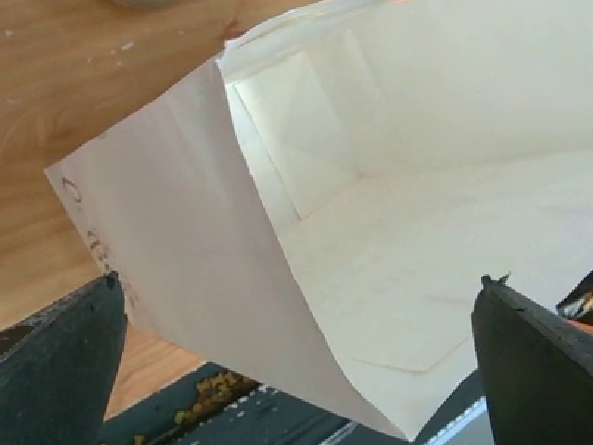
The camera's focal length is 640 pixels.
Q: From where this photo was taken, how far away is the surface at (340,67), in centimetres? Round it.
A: 45
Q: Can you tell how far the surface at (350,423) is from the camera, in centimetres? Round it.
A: 48
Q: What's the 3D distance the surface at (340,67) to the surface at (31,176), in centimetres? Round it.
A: 22
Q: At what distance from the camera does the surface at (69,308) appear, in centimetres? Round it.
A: 12
